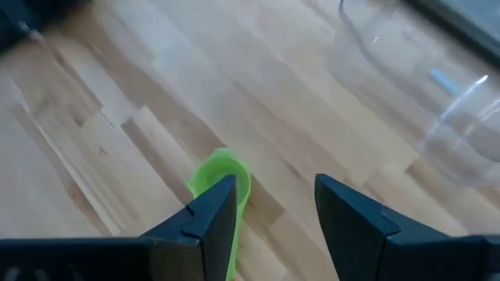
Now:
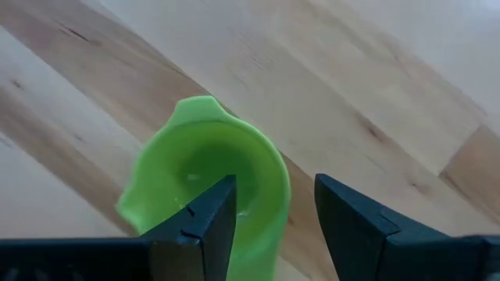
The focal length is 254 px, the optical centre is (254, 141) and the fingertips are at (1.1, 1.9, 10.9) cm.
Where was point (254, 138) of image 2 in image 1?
[244, 167]
